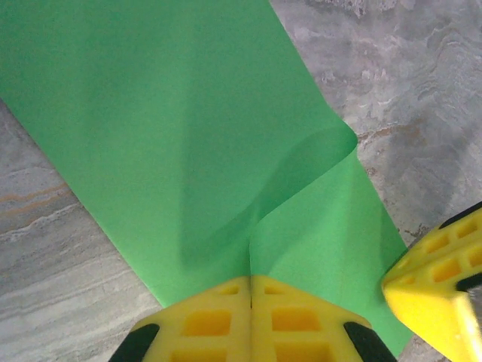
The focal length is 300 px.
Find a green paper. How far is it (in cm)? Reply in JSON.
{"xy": [181, 115], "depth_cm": 10.0}
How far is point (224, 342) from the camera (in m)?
0.058
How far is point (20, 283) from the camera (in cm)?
8.0
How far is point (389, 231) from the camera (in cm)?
13.4
